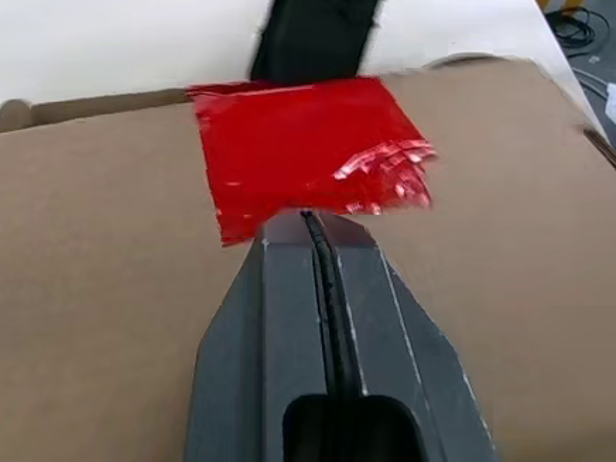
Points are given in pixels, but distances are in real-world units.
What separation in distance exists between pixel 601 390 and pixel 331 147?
7.2 centimetres

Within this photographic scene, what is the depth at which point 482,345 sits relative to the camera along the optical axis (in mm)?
103

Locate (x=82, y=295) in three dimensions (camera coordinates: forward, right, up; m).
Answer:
(0.102, -0.042, -0.012)

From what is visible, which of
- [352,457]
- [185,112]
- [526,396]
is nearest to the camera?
[352,457]

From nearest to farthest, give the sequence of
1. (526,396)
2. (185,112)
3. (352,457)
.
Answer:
(352,457)
(526,396)
(185,112)

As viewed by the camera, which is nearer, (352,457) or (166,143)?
(352,457)

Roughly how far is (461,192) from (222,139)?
0.056 meters

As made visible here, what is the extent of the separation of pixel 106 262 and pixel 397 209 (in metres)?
0.061

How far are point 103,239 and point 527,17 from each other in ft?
0.886

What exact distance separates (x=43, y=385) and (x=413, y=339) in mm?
63

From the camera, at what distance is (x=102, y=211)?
11.5 centimetres

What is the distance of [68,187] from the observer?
11.9 cm

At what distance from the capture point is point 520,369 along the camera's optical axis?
0.332 ft

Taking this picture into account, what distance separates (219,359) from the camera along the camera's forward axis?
0.065 meters

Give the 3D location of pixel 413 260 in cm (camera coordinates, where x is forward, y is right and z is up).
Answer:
(11.3, 2.1, -0.6)

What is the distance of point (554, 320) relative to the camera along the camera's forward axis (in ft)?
0.354

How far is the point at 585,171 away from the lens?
0.436ft

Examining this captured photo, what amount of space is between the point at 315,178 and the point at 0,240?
69mm

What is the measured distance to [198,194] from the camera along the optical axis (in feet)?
0.390

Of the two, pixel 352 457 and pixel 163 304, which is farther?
pixel 163 304

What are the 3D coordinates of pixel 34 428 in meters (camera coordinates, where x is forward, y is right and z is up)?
(0.087, -0.044, -0.032)

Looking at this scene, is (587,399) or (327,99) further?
(327,99)

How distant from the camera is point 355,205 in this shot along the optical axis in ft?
0.397
